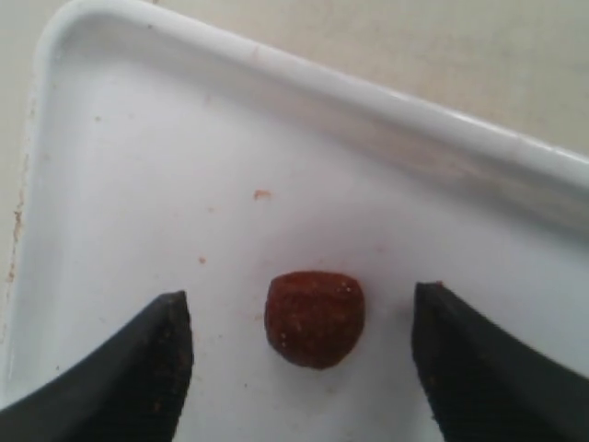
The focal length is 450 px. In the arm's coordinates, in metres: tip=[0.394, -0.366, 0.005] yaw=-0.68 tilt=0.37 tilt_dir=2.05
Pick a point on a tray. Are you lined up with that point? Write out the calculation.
Tray: at (207, 163)
Spot straight below the gripper: (304, 313)
Offset right in the image ≈ -0.040 m
Offset up in the image ≈ 0.037 m
Image right, in the arm's axes = (cos(yaw), sin(yaw)) = (cos(-0.68), sin(-0.68)) = (0.778, -0.629)
Image up, in the arm's axes = (-sin(yaw), cos(yaw)) = (0.629, 0.778)
Move = offset right × image right + offset up × image up = -0.040 × (0.778, -0.629) + 0.037 × (0.629, 0.778) = (-0.008, 0.054) m
Target = tip + move = (0.394, -0.366) + (-0.008, 0.054) = (0.386, -0.312) m
Length of the move = √((-0.008)² + 0.054²) = 0.055 m
Lined up (within 0.02 m)? 0.055 ≥ 0.02, so no
